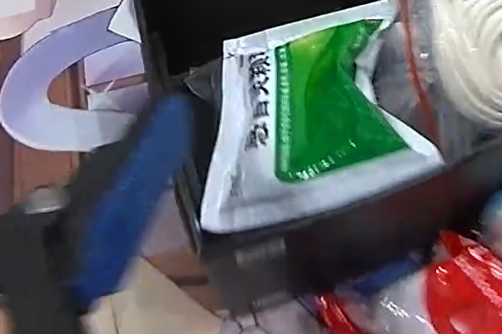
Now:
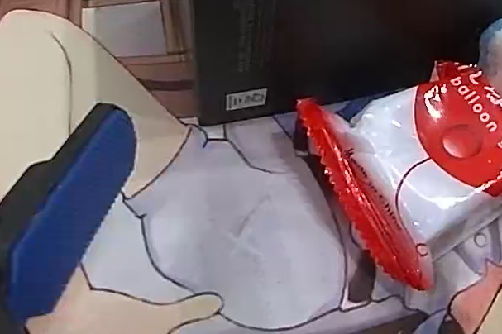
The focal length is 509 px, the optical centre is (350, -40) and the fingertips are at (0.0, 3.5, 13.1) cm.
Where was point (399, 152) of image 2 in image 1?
out of view
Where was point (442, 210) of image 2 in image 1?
out of view
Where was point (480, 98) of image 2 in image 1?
[484, 275]
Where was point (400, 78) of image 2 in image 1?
[410, 243]
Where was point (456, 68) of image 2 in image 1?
[461, 243]
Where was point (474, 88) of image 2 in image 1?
[477, 265]
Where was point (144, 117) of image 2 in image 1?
[179, 314]
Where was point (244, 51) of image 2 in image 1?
[262, 275]
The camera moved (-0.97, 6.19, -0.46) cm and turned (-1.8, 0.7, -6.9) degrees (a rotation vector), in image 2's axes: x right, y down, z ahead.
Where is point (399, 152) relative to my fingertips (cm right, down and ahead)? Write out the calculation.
Same point in image 1: out of view, so can't triangulate
Depth: about 13.2 cm
Right of the camera: about 1.3 cm
Down from the camera: about 5.3 cm
Offset = (right, down, depth) - fingertips = (1.3, 5.3, 13.2) - (0.0, 3.5, 13.1) = (1.3, 1.8, 0.1) cm
Between the fingers? maybe
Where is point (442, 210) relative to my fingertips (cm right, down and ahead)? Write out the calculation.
Same point in image 1: out of view, so can't triangulate
Depth: about 12.1 cm
Right of the camera: about 2.4 cm
Down from the camera: about 6.6 cm
Offset = (right, down, depth) - fingertips = (2.4, 6.6, 12.1) - (0.0, 3.5, 13.1) = (2.4, 3.1, -1.0) cm
Between the fingers? no
